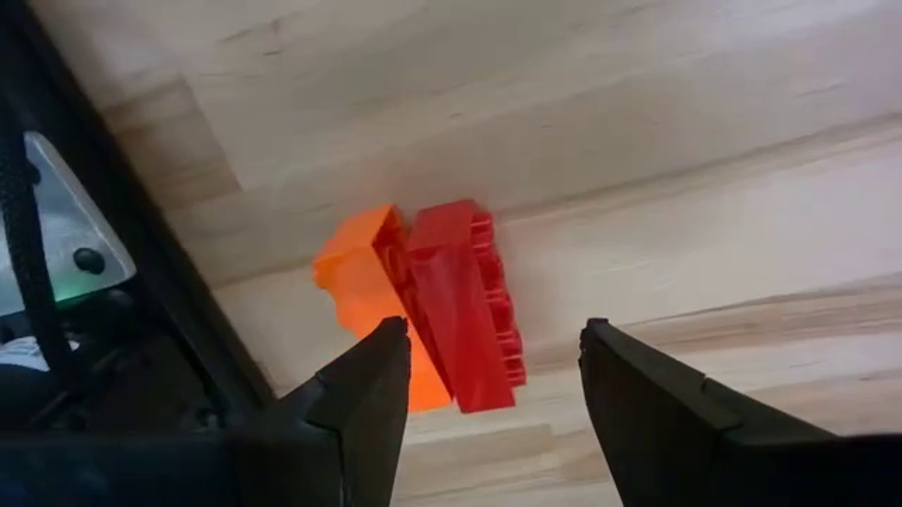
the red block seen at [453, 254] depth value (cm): 12
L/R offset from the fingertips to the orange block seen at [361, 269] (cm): 4 to the left
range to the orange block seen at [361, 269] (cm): 13
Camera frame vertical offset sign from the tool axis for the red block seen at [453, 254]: up
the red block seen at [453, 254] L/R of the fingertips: left
